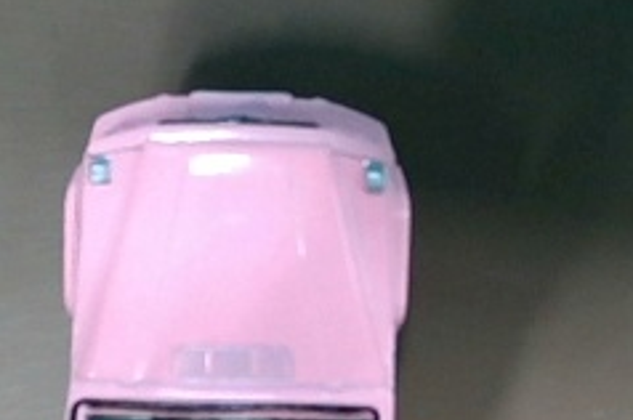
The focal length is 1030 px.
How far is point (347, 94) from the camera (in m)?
0.19
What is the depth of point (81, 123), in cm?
19.4
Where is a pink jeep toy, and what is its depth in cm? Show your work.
Pixel: (232, 219)
Endpoints: (67, 303), (405, 303)
Apparent span = 405 - 67 = 338 px
Physical span ≈ 4.8 cm
Depth = focal length × physical span / apparent span = 1030 × 4.8 / 338 = 14.6 cm
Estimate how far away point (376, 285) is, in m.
0.14
